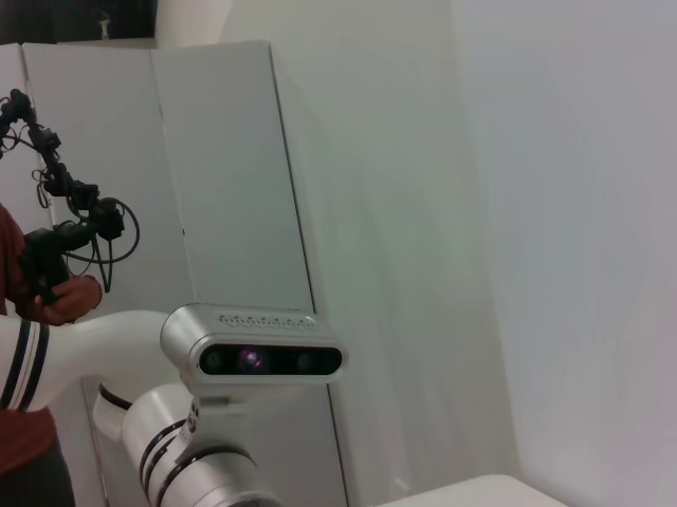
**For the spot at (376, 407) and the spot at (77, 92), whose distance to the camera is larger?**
the spot at (77, 92)

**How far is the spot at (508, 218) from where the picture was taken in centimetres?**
about 77 centimeters

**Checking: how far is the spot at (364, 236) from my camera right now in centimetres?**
about 150 centimeters

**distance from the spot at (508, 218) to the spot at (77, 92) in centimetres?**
about 149 centimeters

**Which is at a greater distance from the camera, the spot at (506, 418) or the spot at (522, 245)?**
the spot at (506, 418)

